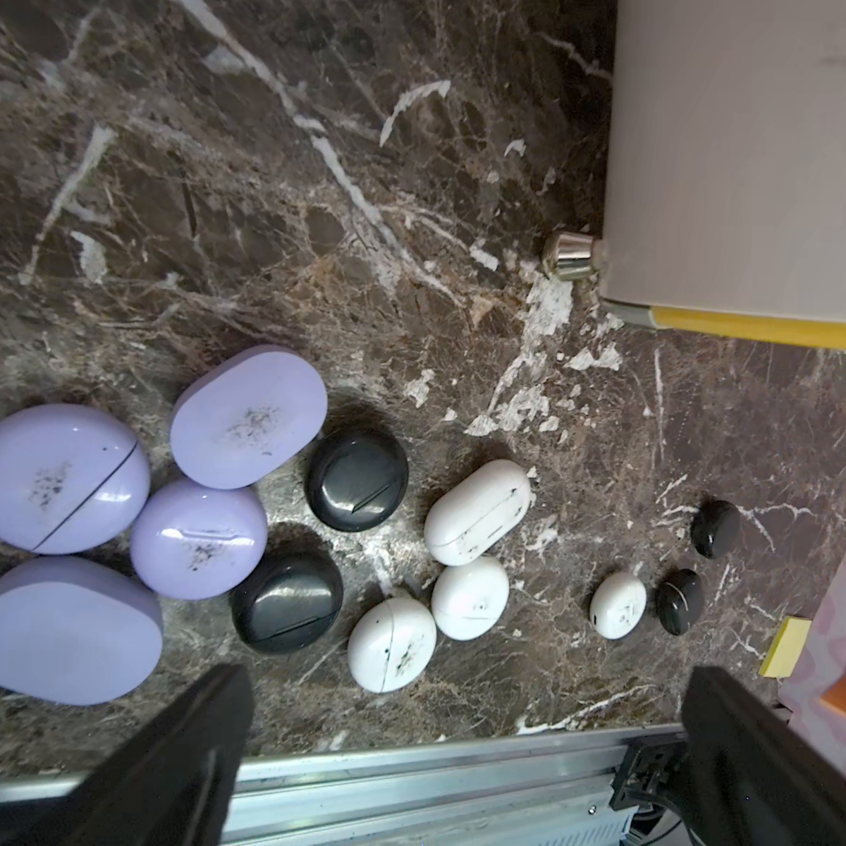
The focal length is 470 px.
How far do I need to slide sideways to line up with the small lilac-tinted rounded case at pixel (56, 477)?
A) 135 millimetres right
B) 135 millimetres left
B)
Estimate the distance from the camera to the small lilac-tinted rounded case at pixel (56, 477).
A) 324 millimetres
B) 156 millimetres
B)
Give the up/down error between the gripper's forward axis and the small lilac-tinted rounded case at pixel (56, 477), measured in the wrist camera view.
2 millimetres up
